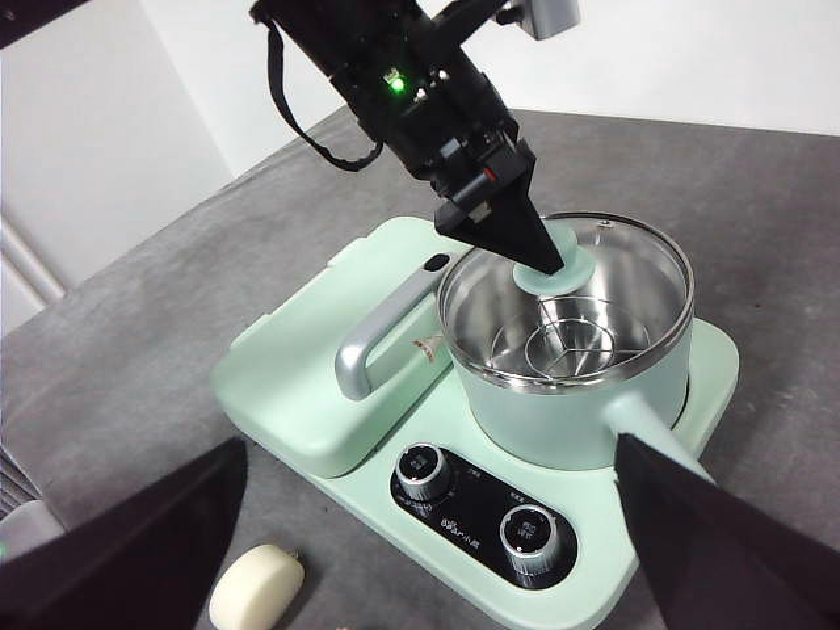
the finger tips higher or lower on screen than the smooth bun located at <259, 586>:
higher
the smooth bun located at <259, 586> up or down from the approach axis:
down
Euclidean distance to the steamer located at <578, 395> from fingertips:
0.22 metres
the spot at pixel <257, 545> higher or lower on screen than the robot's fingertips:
lower
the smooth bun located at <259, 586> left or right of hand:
left
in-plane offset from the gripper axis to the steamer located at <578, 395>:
right 0.08 metres, down 0.09 metres
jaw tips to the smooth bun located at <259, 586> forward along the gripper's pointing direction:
0.20 metres
